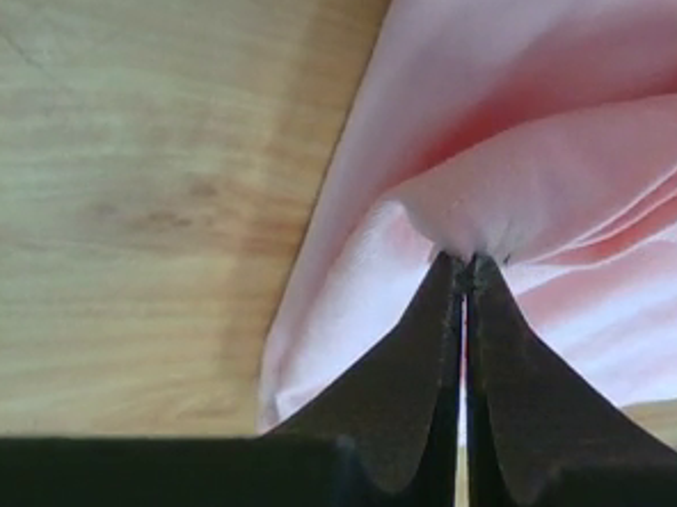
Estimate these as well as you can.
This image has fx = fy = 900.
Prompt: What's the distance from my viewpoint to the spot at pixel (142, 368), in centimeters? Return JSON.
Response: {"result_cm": 25}

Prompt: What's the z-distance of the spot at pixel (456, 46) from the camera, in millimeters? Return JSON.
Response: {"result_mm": 160}

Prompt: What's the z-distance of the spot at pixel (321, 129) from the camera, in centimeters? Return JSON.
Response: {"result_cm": 18}

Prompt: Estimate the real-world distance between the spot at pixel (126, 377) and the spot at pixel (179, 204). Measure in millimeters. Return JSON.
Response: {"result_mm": 78}

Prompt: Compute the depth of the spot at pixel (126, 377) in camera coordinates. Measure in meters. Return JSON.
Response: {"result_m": 0.25}

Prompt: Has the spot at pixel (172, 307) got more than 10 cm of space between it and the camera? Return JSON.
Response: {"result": true}

